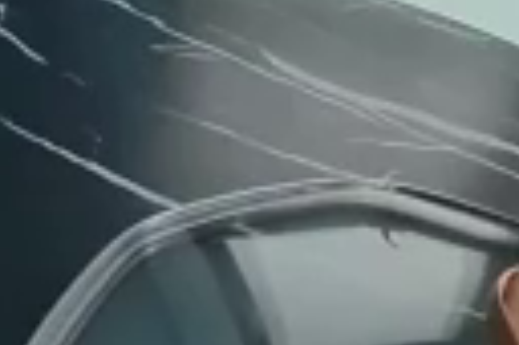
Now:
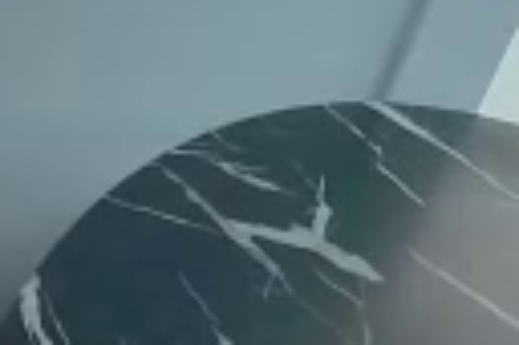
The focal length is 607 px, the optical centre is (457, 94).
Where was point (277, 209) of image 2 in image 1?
out of view
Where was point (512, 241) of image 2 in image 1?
[166, 89]
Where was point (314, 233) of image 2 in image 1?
out of view
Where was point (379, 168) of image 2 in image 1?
out of view
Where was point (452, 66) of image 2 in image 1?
out of view
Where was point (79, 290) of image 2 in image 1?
out of view
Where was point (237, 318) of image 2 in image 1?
out of view
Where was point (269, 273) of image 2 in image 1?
out of view
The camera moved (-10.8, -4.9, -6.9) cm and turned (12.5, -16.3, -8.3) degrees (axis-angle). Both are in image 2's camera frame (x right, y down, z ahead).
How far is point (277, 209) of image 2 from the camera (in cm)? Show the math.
Match in image 1: out of view, so can't triangulate
Depth by eye ≈ 33.8 cm
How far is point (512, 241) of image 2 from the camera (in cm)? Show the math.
Match in image 1: (166, 89)
Lens distortion: too large to triangulate
Depth by eye ≈ 42.0 cm
